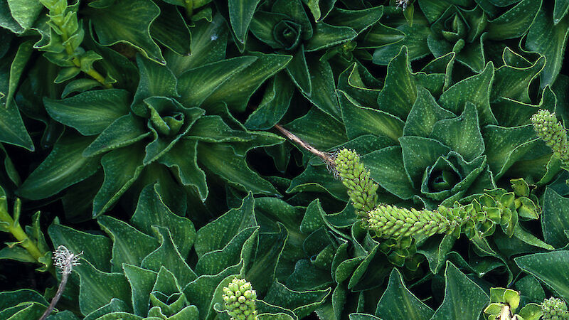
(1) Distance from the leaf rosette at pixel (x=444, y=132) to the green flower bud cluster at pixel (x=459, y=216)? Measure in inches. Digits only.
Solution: 4.5
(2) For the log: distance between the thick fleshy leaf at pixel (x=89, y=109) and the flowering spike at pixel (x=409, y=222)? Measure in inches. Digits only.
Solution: 13.4
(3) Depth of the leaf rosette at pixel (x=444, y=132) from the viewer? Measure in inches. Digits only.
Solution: 36.7
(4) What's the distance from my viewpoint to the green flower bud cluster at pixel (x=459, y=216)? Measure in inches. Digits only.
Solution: 33.4
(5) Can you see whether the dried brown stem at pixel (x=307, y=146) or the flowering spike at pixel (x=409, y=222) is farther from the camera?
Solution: dried brown stem
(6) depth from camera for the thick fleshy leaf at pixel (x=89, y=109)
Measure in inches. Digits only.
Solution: 37.1
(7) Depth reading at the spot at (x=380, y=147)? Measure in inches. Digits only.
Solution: 38.0
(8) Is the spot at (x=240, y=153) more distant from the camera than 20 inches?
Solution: Yes
